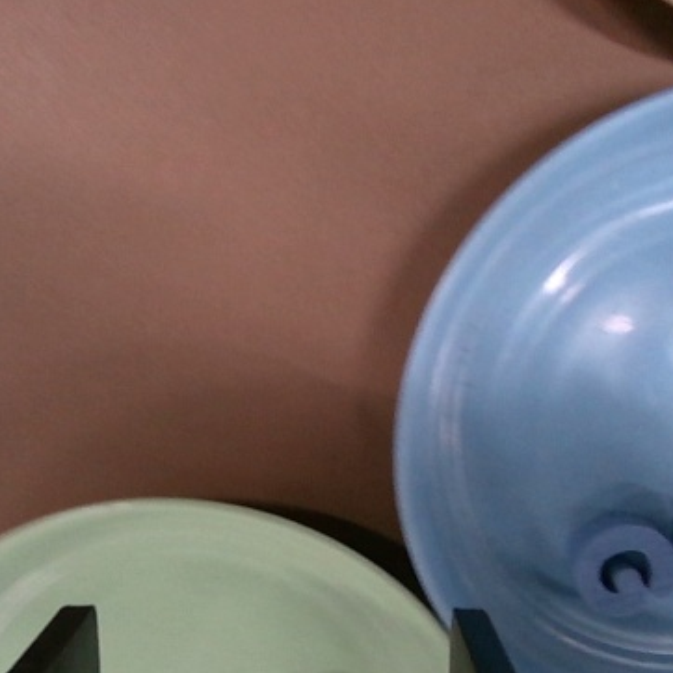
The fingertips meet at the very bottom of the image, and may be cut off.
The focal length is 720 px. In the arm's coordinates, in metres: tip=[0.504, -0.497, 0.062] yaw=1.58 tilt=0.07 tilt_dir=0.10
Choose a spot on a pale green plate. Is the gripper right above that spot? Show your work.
Pale green plate: pixel (240, 620)
Spot straight below the gripper: (283, 560)
Offset right in the image ≈ -0.014 m
Offset up in the image ≈ -0.023 m
Image right, in the arm's axes = (cos(yaw), sin(yaw)) = (cos(1.58), sin(1.58)) = (-0.009, 1.000)
Image up, in the arm's axes = (-sin(yaw), cos(yaw)) = (-1.000, -0.009)
Move = offset right × image right + offset up × image up = -0.014 × (-0.009, 1.000) + (-0.023) × (-1.000, -0.009) = (0.023, -0.014) m
Goal = tip + move = (0.504, -0.497) + (0.023, -0.014) = (0.527, -0.511) m
Distance to move = √(0.023² + (-0.014)²) = 0.027 m
Lined up (within 0.02 m)? 0.027 ≥ 0.02, so no
